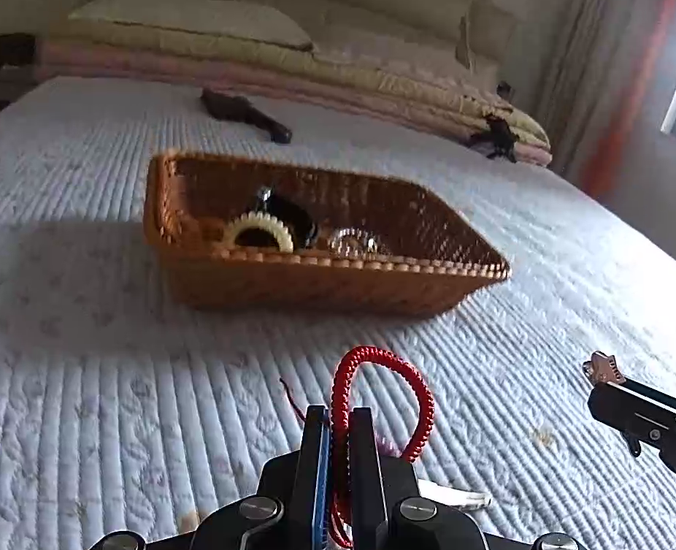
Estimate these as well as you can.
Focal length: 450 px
Which lies at the greater depth: the point at x=377, y=55 or the point at x=131, y=167?
Answer:
The point at x=377, y=55.
The point at x=401, y=526 vs the point at x=490, y=133: is the first one farther from the camera?
Answer:
Nope
Check if the point at x=547, y=285 is closer to camera than the point at x=90, y=210.
Answer:
Nope
How far into the scene is the point at x=563, y=487, counting from the camera?
Answer:
Its depth is about 24.3 cm.
